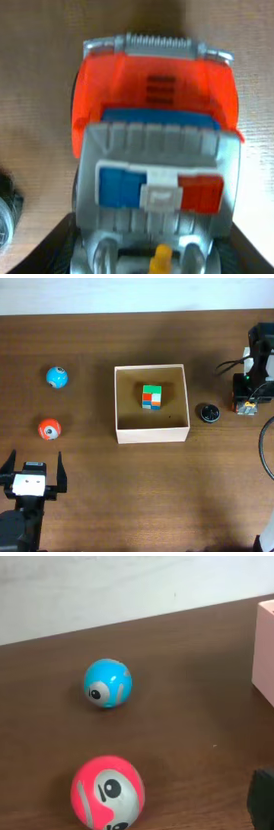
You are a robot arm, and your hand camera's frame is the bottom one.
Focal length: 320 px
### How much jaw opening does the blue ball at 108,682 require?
Roughly 5.8cm.

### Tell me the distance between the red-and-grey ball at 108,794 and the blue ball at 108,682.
Roughly 16.0cm.

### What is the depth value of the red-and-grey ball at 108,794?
Roughly 22.7cm.

